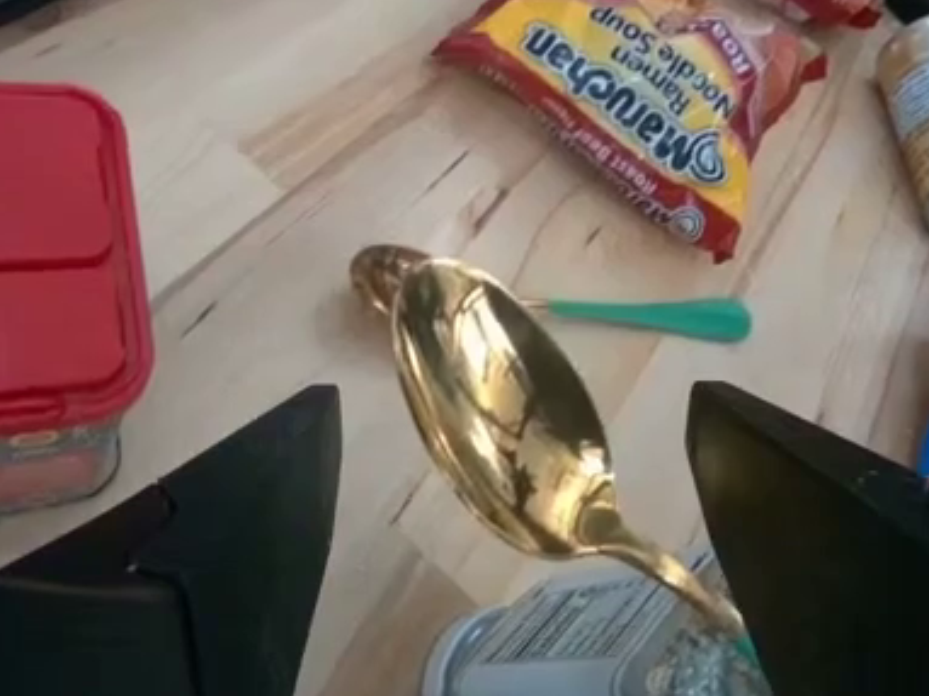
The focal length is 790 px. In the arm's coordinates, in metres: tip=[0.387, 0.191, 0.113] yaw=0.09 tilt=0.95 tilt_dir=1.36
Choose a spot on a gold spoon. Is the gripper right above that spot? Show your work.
Gold spoon: at (510, 432)
Going straight down, the gripper lands at: (497, 441)
Gap right in the picture ≈ 0.002 m
Gap up in the picture ≈ 0.002 m
Picture right, in the arm's axes = (cos(yaw), sin(yaw)) = (cos(0.09), sin(0.09)) = (0.996, 0.090)
Picture up, in the arm's axes = (-sin(yaw), cos(yaw)) = (-0.090, 0.996)
Move = gap right · picture right + gap up · picture up = 0.002 · (0.996, 0.090) + 0.002 · (-0.090, 0.996) = (0.002, 0.002) m
Target = tip + move = (0.387, 0.191) + (0.002, 0.002) = (0.389, 0.193) m
Distance to move = √(0.002² + 0.002²) = 0.003 m
Lined up (within 0.02 m)? 0.003 < 0.02, so yes
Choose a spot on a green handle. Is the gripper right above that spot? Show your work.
Green handle: at (641, 318)
Going straight down, the gripper lands at: (497, 441)
Gap right in the picture ≈ 0.114 m
Gap up in the picture ≈ 0.100 m
Picture right, in the arm's axes = (cos(yaw), sin(yaw)) = (cos(0.09), sin(0.09)) = (0.996, 0.090)
Picture up, in the arm's axes = (-sin(yaw), cos(yaw)) = (-0.090, 0.996)
Move = gap right · picture right + gap up · picture up = 0.114 · (0.996, 0.090) + 0.100 · (-0.090, 0.996) = (0.105, 0.110) m
Target = tip + move = (0.387, 0.191) + (0.105, 0.110) = (0.492, 0.301) m
Distance to move = √(0.105² + 0.110²) = 0.152 m
Lined up (within 0.02 m)? 0.152 ≥ 0.02, so no
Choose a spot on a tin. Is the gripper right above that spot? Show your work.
Tin: at (573, 651)
Going straight down, the gripper lands at: (497, 441)
Gap right in the picture ≈ 0.038 m
Gap up in the picture ≈ -0.023 m
Picture right, in the arm's axes = (cos(yaw), sin(yaw)) = (cos(0.09), sin(0.09)) = (0.996, 0.090)
Picture up, in the arm's axes = (-sin(yaw), cos(yaw)) = (-0.090, 0.996)
Move = gap right · picture right + gap up · picture up = 0.038 · (0.996, 0.090) + (-0.023) · (-0.090, 0.996) = (0.040, -0.019) m
Target = tip + move = (0.387, 0.191) + (0.040, -0.019) = (0.427, 0.172) m
Distance to move = √(0.040² + (-0.019)²) = 0.044 m
Lined up (within 0.02 m)? 0.044 ≥ 0.02, so no
